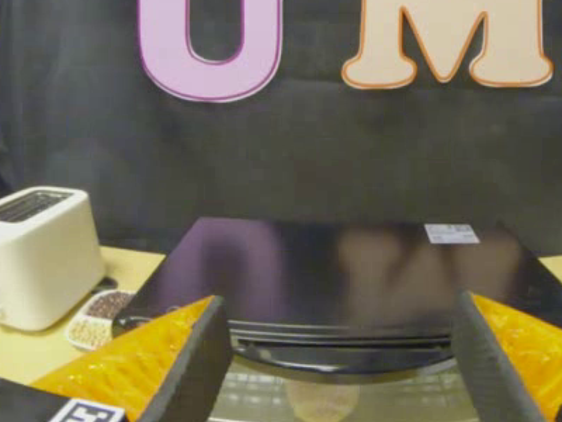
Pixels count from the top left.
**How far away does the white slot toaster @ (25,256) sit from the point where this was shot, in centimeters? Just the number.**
48.9

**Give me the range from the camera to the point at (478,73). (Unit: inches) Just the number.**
25.0

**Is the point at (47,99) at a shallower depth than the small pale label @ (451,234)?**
Nope

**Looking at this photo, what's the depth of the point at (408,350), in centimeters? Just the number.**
26.1

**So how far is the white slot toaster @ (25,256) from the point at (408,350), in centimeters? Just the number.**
44.1

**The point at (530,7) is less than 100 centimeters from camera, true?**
Yep

